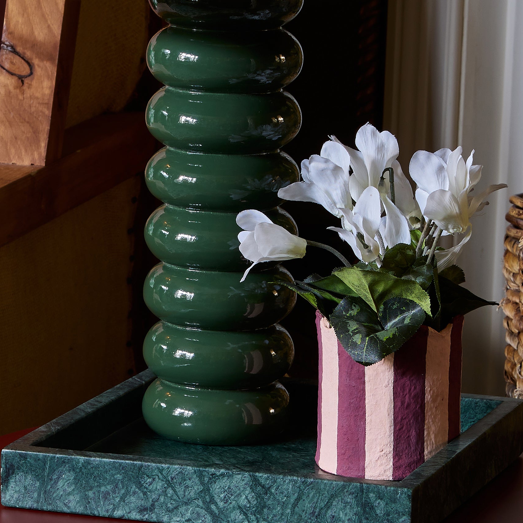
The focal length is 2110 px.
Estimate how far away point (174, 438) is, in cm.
135.2
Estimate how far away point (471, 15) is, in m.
1.968
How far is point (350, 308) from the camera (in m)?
1.268
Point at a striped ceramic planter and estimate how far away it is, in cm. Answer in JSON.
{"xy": [387, 404], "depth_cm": 126.4}
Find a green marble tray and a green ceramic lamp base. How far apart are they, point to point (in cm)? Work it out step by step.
Green marble tray: pixel (246, 475), depth ~ 124.8 cm
Green ceramic lamp base: pixel (200, 220), depth ~ 134.9 cm
Offset in the image plane ~ 14.8 cm
Depth offset = 134.9 - 124.8 = 10.1 cm
Distance = sqrt(offset in the image plane**2 + depth offset**2) = sqrt(14.8**2 + 10.1**2) = 17.9 cm
